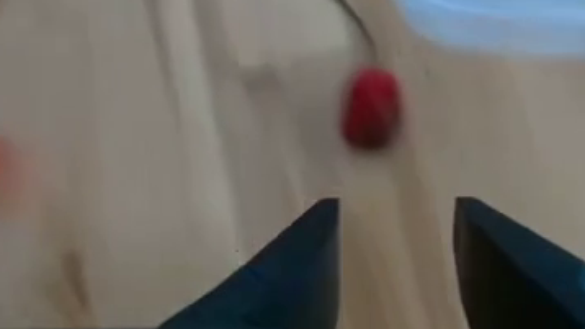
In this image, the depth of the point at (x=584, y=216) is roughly 14 centimeters.
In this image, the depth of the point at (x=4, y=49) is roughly 16 centimeters.
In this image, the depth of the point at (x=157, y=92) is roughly 16 centimeters.
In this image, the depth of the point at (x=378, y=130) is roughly 15 centimeters.
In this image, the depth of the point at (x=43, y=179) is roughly 16 centimeters.
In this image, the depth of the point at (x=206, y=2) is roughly 16 centimeters.
